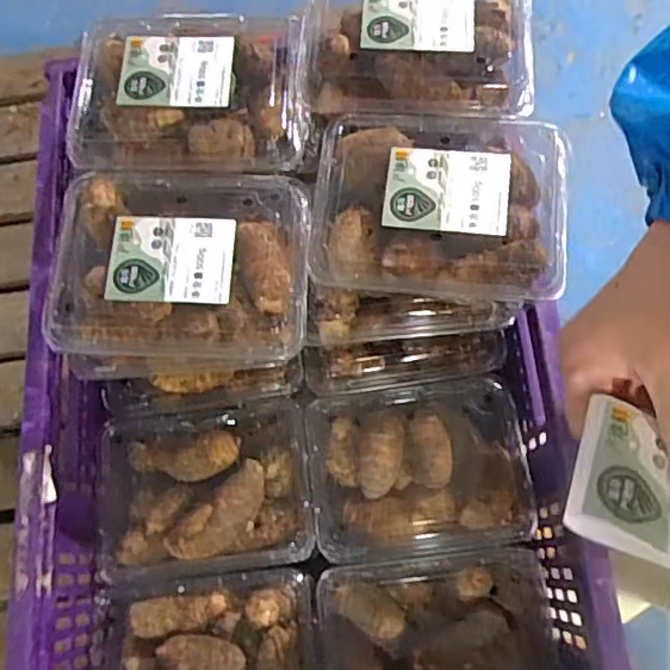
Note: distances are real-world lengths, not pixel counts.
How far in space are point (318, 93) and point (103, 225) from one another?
178mm

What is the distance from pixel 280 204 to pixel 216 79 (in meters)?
0.098

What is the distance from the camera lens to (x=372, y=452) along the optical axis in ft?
1.782

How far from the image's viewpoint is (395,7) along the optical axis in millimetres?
483

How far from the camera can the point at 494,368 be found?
0.567 meters

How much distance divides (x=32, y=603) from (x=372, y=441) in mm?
267

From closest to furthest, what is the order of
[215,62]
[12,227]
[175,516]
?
1. [215,62]
2. [175,516]
3. [12,227]

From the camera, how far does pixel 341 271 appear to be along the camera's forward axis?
45.8 centimetres

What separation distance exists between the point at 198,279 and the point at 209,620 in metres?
0.277

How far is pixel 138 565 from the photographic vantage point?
52.9 cm

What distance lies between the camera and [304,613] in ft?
1.702

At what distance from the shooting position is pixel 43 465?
0.477 m

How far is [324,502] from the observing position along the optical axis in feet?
1.818

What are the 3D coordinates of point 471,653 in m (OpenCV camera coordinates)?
(0.104, 0.242, 0.512)

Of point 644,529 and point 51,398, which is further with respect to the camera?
point 51,398

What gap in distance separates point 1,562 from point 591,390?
825mm

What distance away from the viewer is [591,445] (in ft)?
0.994

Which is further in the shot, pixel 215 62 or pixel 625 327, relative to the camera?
pixel 215 62

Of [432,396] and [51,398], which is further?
[432,396]

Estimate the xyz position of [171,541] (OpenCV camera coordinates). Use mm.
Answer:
(-131, 165, 539)

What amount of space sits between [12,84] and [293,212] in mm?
789

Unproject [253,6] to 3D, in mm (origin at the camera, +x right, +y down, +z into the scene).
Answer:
(-157, -631, 1296)

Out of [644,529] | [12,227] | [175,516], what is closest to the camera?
[644,529]
